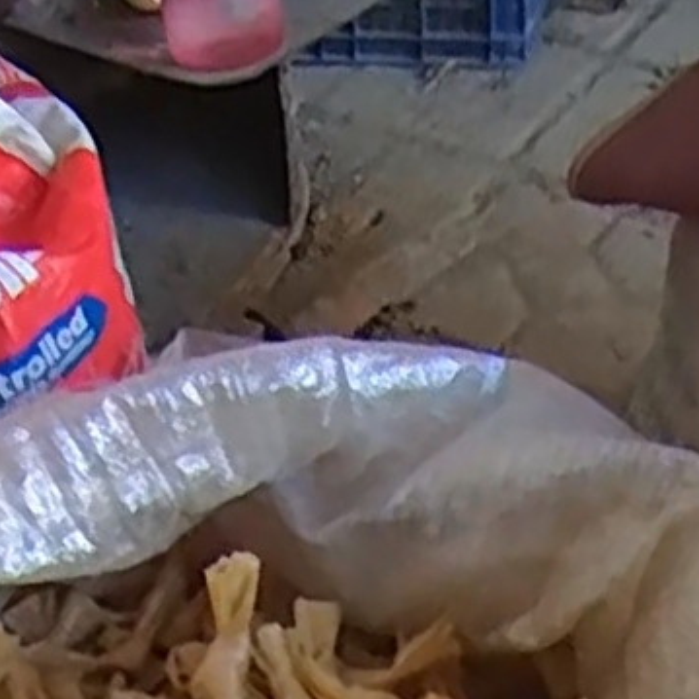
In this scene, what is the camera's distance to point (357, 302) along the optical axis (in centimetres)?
116.8

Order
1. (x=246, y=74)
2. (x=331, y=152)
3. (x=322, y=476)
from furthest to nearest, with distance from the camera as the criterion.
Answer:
(x=331, y=152) → (x=246, y=74) → (x=322, y=476)

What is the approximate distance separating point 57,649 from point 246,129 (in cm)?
90.0

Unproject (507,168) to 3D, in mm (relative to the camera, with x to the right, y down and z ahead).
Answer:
(164, -188, 1362)

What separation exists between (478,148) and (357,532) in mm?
972

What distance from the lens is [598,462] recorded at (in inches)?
18.37

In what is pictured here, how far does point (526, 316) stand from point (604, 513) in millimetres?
714

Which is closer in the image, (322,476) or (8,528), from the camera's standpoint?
(8,528)

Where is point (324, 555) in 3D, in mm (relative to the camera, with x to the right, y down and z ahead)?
(-10, 79, 507)

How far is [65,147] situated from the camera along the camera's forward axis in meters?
0.69

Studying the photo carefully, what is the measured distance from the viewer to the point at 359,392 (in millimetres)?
491

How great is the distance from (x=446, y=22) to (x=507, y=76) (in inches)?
3.74

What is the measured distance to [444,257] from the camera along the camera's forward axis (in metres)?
1.22

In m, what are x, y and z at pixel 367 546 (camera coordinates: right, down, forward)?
(0.007, 0.074, 0.498)

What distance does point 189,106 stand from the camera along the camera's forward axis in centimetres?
133.6

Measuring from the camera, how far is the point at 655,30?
5.143 feet

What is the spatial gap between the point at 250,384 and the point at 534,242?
83.4 centimetres

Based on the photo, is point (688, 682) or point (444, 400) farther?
point (444, 400)

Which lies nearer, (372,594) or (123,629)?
(372,594)

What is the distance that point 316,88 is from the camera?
1.53 m

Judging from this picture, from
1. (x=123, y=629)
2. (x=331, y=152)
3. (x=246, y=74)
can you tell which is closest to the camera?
(x=123, y=629)

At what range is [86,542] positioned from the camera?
465 mm

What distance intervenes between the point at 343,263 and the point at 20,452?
0.72 m
